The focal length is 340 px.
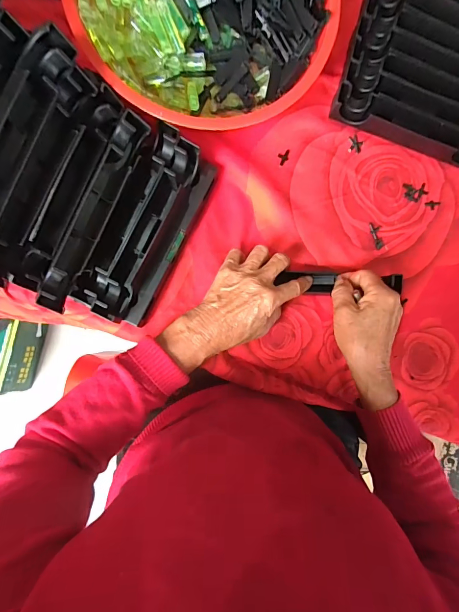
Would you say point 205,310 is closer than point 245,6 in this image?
Yes

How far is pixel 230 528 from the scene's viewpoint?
0.646 feet

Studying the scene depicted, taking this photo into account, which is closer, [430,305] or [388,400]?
[388,400]

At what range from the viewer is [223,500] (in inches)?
8.58

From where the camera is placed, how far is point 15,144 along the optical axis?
337mm

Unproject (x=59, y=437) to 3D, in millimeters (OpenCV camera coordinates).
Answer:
(-146, 119, 295)

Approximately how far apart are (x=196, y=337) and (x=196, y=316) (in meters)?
0.023

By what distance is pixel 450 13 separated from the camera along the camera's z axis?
0.440 m

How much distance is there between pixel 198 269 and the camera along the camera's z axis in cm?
41.6

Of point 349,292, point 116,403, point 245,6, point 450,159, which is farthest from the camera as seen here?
point 450,159

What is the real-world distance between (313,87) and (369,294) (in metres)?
0.266

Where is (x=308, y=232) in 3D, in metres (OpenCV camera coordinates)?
(0.095, -0.078, 0.418)

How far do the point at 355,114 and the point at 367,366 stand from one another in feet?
0.972

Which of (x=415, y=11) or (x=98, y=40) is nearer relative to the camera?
(x=98, y=40)

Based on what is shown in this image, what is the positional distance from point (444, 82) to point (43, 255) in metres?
0.472

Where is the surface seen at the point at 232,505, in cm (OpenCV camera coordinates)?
(0.2, 13.9, 21.4)

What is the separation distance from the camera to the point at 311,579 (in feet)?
0.569

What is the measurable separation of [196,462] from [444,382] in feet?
1.139

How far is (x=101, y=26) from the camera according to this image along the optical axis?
385 millimetres

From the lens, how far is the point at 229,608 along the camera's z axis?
0.502 feet

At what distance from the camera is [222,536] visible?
190 mm

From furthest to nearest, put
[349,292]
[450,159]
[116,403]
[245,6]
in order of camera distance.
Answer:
[450,159]
[245,6]
[349,292]
[116,403]
